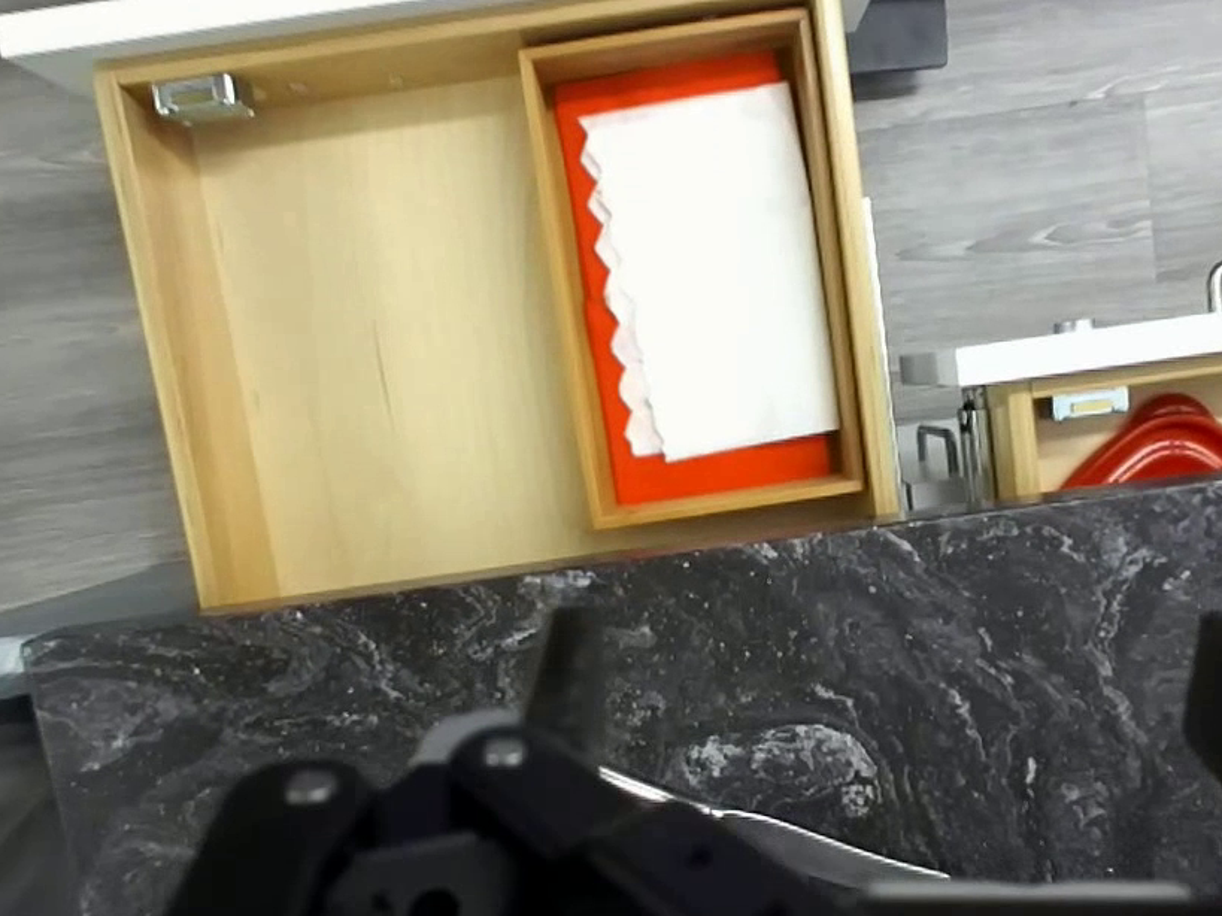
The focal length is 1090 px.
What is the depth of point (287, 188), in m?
0.637
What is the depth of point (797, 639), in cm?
52.3
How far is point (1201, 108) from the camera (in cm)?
133.6
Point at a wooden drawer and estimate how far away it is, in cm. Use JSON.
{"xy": [348, 240], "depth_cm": 64.2}
